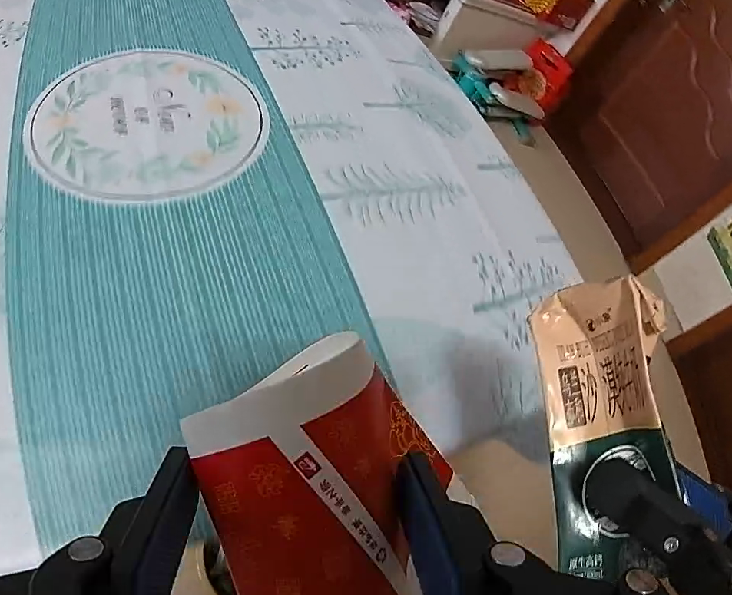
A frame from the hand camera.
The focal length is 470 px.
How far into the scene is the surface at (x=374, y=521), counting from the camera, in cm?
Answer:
I'd say 9.5 cm.
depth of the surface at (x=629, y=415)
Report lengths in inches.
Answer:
The depth is 5.5 in.
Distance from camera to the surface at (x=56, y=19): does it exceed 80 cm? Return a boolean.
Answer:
False
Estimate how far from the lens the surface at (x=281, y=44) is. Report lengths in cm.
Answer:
The surface at (x=281, y=44) sits about 44.4 cm away.
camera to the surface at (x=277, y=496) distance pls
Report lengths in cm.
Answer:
The camera is 9.0 cm from the surface at (x=277, y=496).
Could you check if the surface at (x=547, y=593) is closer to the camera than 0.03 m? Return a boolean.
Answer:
False
